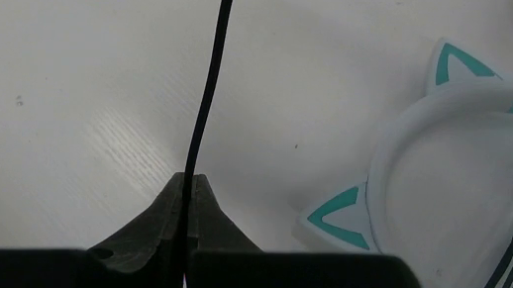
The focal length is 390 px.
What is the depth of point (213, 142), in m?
0.270
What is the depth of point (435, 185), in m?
0.249
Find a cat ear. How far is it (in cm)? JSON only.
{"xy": [336, 225], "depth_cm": 22.0}
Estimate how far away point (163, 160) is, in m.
0.267
